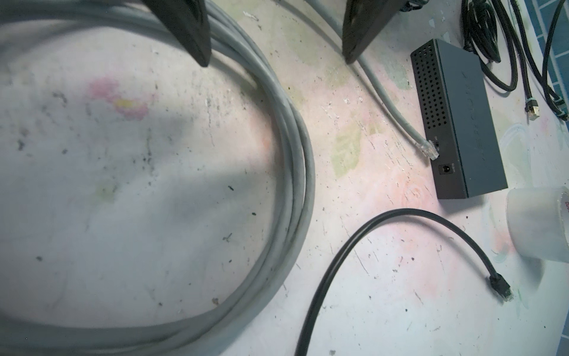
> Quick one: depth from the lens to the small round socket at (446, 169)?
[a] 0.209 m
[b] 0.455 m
a
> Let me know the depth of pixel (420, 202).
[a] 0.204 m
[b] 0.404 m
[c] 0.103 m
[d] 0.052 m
a
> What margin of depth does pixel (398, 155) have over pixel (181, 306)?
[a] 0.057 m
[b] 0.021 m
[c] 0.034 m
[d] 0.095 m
d
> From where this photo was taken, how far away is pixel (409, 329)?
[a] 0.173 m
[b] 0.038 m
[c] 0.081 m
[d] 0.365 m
a
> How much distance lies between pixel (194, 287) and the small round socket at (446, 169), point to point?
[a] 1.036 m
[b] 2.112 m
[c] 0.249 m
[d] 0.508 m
c
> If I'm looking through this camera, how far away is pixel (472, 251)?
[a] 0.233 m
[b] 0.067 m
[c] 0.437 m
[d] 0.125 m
a
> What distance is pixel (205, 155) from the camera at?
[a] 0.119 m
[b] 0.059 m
a
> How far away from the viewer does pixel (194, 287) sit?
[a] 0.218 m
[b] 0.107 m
b
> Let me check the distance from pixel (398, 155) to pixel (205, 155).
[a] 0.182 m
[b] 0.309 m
a
